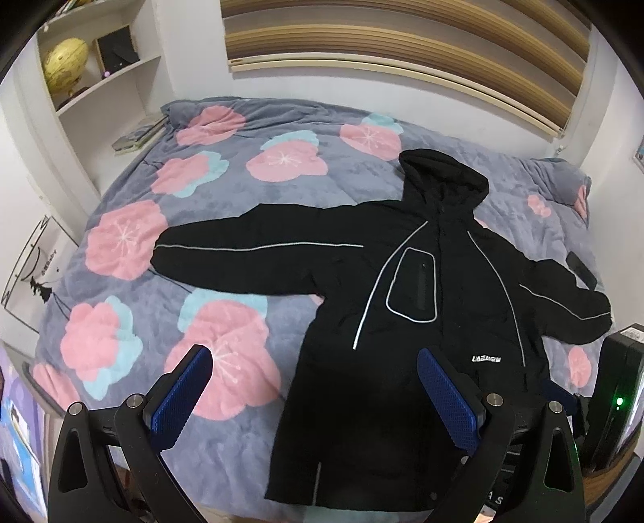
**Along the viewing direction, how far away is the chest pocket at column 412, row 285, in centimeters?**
about 47.0 cm

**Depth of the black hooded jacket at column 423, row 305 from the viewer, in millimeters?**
about 449 mm

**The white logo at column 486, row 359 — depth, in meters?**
about 0.376 m

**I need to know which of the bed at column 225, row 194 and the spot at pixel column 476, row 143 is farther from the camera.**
the spot at pixel column 476, row 143

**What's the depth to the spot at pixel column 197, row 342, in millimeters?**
about 411 mm

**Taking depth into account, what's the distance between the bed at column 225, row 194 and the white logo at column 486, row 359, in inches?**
about 28.4 in

